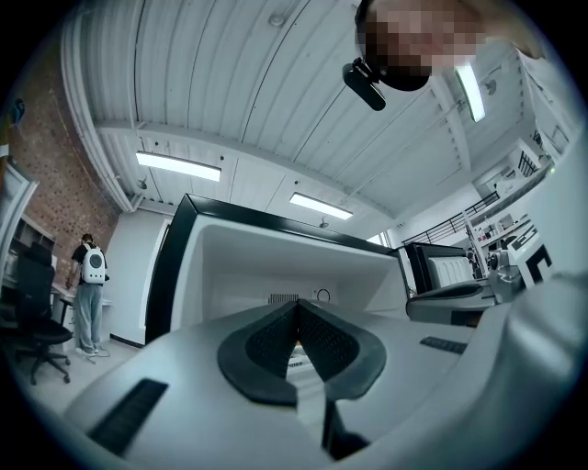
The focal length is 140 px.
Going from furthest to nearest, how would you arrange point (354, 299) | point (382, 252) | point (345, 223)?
point (345, 223) > point (354, 299) > point (382, 252)

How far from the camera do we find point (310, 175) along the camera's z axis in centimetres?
189.4

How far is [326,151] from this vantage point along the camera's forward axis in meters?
1.693

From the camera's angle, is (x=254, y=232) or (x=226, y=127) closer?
(x=254, y=232)

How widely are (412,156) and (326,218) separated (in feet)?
6.948

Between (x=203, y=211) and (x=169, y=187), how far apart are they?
3.090 m

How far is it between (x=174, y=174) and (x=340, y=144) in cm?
265.6

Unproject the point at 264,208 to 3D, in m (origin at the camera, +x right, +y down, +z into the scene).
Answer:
(-0.635, -0.526, 2.800)

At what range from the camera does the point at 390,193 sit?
2392 mm

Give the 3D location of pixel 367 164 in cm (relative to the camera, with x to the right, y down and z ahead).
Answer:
(110.5, -106.9, 186.3)

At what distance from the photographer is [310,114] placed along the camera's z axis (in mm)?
1260

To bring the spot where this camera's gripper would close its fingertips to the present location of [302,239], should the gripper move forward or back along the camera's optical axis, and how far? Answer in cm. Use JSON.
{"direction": "forward", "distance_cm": 6.7}

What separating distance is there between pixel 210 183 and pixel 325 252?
2552 mm

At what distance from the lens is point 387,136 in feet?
4.622

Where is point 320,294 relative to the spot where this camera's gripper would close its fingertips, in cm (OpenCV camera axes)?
(6.5, 12.2, 27.2)

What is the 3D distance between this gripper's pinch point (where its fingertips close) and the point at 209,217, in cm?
12.0

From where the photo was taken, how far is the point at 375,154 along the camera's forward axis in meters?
1.691

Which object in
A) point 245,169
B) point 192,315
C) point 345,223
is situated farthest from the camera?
point 345,223

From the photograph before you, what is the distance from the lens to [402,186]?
2206 millimetres

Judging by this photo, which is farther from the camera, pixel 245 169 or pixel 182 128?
pixel 245 169

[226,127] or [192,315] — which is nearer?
[192,315]

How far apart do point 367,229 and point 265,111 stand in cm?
364.3

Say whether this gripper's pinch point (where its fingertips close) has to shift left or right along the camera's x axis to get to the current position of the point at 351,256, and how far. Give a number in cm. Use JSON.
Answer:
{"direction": "right", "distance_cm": 9.0}

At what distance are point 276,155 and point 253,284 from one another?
184.8 cm

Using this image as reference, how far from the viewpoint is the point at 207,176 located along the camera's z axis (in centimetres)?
151.1

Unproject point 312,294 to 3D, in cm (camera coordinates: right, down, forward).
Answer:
(5.0, 16.9, 37.0)

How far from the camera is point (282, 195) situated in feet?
8.065
